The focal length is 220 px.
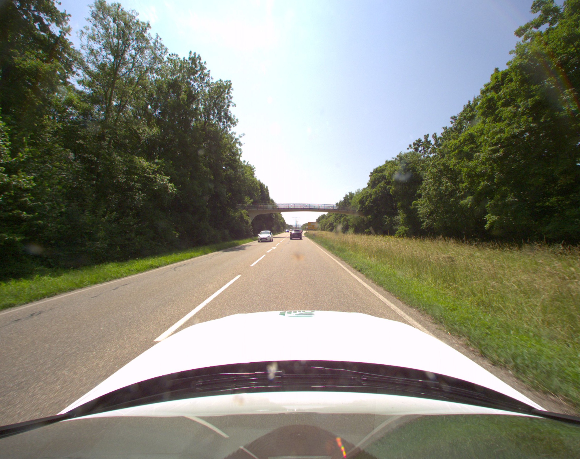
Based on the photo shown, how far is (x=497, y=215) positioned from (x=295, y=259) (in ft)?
51.0

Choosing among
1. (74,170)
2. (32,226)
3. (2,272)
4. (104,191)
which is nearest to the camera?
(2,272)

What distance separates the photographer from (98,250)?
398 inches

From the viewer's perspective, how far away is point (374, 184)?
140 feet

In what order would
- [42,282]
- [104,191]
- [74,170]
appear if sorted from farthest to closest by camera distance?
[104,191]
[74,170]
[42,282]

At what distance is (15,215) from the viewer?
274 inches

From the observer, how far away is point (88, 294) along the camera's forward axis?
554 centimetres

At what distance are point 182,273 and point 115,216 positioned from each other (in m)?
8.25

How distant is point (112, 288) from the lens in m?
6.21

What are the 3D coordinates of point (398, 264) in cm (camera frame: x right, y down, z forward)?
(397, 135, 826)

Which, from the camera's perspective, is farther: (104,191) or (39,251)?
(104,191)

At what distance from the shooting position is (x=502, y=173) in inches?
547

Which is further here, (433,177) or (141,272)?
(433,177)

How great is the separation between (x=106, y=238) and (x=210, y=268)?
22.0ft

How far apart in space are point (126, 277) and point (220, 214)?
83.5 feet

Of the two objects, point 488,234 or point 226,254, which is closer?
point 226,254

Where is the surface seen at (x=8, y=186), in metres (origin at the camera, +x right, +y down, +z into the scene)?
(-9.13, -1.31, 6.94)

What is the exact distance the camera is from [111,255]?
11.2 meters

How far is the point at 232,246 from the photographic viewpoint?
2051 centimetres

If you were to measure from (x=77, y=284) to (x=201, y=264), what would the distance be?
4.33m

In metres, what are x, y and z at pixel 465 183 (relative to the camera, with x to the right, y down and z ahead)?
(11.98, -3.07, 15.20)

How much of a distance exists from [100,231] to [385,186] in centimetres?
3888

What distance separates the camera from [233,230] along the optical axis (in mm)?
34828
